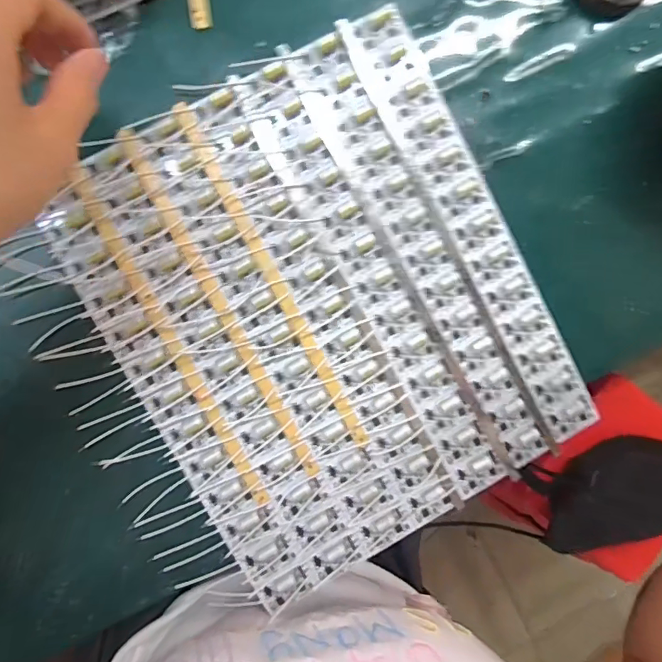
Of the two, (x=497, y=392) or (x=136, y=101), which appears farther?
(x=497, y=392)

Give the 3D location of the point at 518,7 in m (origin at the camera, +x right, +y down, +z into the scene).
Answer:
(0.116, -0.201, 0.296)

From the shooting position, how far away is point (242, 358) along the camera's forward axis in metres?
0.283

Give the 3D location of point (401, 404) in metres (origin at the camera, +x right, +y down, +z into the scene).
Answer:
(0.043, 0.045, 0.301)

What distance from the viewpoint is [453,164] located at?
29.6 cm

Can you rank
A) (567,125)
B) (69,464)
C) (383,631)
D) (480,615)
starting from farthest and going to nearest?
(480,615), (567,125), (69,464), (383,631)

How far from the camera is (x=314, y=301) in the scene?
28.9 cm

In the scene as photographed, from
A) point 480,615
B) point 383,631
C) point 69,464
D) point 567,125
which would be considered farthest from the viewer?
point 480,615

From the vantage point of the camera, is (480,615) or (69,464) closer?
(69,464)

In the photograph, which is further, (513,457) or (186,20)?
(513,457)

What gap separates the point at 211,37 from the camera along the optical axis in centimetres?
27.1

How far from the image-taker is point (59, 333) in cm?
26.8

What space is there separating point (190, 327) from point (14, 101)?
0.146m

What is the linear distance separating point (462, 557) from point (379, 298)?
975mm

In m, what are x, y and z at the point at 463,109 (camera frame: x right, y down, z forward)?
(0.082, -0.137, 0.296)

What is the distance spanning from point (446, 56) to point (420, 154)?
0.062m

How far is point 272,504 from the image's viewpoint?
0.968ft

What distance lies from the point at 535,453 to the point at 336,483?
13.0cm

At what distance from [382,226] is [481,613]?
3.509ft

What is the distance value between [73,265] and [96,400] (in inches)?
3.13

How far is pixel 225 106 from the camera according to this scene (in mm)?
270

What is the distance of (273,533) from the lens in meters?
0.296

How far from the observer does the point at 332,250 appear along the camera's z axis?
0.287 meters
